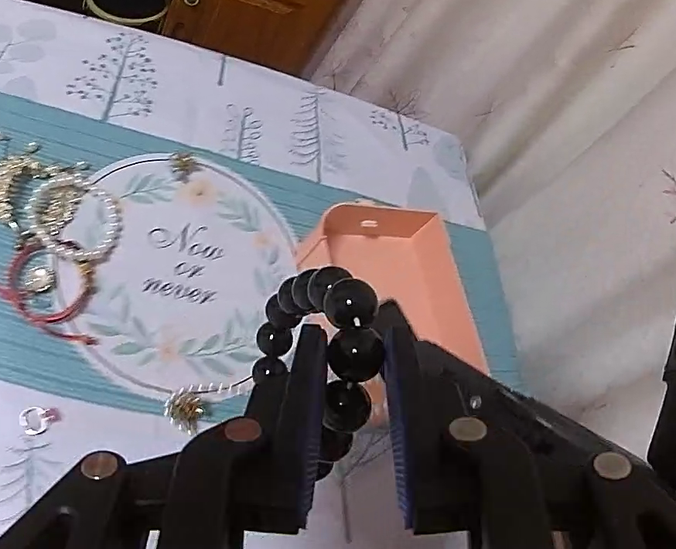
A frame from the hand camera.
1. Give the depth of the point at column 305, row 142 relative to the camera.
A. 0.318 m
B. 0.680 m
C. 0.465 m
C.
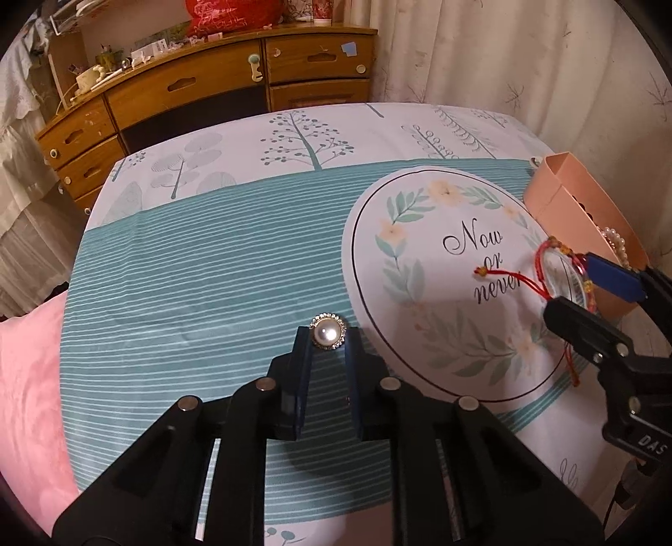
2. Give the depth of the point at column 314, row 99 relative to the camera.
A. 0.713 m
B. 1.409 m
A.
